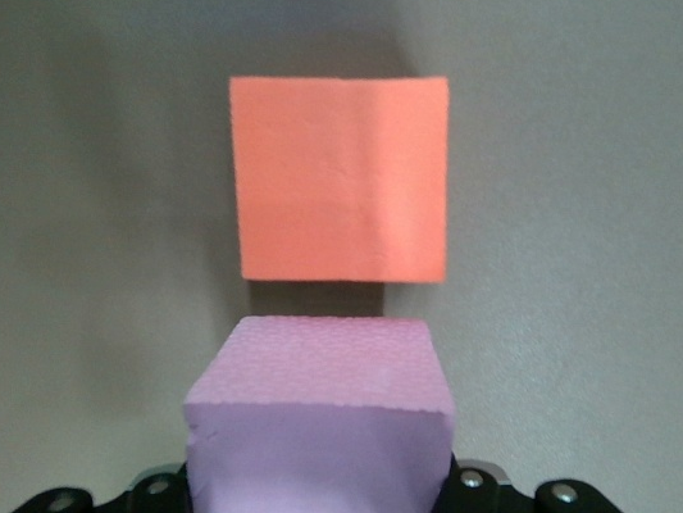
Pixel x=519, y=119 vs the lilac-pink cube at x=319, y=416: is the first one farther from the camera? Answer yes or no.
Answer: yes
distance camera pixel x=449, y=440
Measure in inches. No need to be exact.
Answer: 4
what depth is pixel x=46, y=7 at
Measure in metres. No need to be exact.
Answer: 0.20
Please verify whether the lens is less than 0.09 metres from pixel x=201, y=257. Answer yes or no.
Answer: no
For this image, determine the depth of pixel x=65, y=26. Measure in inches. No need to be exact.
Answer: 8
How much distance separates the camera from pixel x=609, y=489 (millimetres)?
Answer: 215
